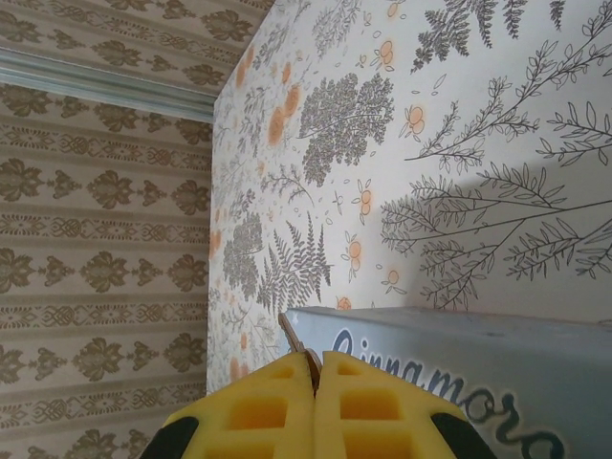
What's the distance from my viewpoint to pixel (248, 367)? 428mm
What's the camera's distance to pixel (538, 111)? 151mm
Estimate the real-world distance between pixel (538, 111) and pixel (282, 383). 148mm
